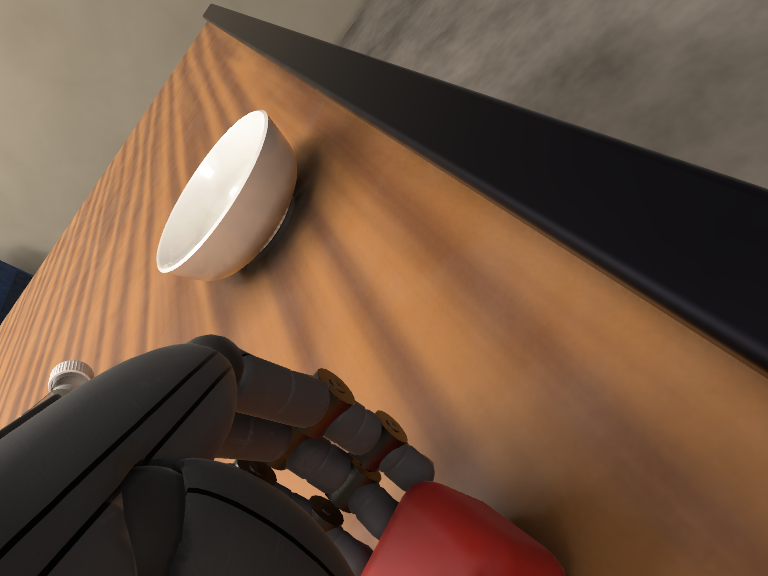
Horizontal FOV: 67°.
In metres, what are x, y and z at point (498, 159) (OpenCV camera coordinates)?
(0.047, -0.052, 0.235)

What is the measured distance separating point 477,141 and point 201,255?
188mm

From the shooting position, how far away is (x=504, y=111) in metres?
0.248

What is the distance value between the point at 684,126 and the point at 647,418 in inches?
49.79

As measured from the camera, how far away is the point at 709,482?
0.135 metres

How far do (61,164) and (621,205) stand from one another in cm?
347.5

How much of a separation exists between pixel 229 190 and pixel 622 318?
35.1 cm

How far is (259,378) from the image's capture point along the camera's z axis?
0.125m

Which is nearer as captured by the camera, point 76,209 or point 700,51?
point 700,51

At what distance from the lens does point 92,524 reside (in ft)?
0.212

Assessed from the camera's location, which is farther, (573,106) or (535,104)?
(535,104)

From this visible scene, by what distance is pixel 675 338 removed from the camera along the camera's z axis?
0.157 m

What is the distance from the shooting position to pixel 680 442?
14.4cm

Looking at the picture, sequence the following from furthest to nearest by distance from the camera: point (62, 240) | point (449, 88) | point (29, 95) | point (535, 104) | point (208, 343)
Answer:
point (29, 95)
point (535, 104)
point (62, 240)
point (449, 88)
point (208, 343)

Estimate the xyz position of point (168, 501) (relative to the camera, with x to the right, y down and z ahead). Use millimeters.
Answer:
(-27, 27, 74)

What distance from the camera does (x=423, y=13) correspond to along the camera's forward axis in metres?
2.580

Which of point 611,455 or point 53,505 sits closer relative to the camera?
point 53,505

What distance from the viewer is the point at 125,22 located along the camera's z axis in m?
2.900

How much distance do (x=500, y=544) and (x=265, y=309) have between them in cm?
25.5

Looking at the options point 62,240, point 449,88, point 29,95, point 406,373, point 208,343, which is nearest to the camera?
point 208,343

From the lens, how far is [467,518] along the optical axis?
0.137 m

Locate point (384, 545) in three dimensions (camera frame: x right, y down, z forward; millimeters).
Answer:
(0, 66, 148)

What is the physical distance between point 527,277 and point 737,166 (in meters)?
1.092
